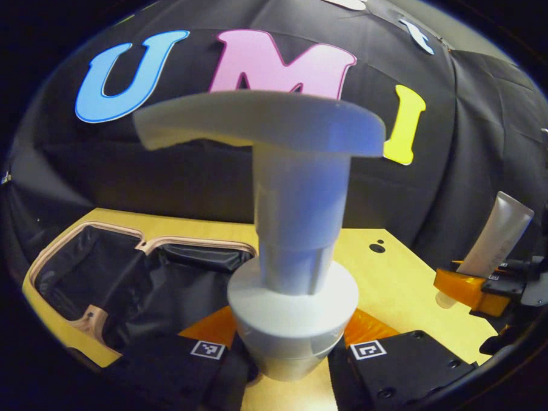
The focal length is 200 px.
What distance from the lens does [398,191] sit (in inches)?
21.96

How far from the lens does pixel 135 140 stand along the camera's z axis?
0.366 m

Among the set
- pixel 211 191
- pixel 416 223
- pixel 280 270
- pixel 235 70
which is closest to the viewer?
pixel 280 270

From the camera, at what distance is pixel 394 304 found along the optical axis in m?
0.305

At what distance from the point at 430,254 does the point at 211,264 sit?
0.888 metres

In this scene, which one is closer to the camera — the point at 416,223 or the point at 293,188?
the point at 293,188

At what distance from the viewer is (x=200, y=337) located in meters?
0.073

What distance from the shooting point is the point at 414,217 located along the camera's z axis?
0.640 metres

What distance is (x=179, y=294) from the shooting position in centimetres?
28.1

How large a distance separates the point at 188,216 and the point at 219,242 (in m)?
0.199

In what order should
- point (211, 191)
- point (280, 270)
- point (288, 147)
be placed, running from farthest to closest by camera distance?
point (211, 191)
point (280, 270)
point (288, 147)

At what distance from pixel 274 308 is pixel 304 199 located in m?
0.047

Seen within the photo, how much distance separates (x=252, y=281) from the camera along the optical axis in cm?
7.4

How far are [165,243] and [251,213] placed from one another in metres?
0.248

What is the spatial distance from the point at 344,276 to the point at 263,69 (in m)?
0.462

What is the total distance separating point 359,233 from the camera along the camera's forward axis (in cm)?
58.7

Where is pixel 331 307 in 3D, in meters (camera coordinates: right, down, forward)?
(0.021, 0.044, 0.062)

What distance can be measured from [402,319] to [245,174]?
0.513m

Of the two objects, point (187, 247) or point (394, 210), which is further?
point (394, 210)

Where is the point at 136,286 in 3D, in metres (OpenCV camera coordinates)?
(-0.245, 0.156, 0.249)

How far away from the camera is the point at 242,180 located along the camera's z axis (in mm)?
472

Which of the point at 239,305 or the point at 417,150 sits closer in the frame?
the point at 239,305

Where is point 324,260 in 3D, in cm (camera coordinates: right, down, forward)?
(1.6, 2.1, 6.0)
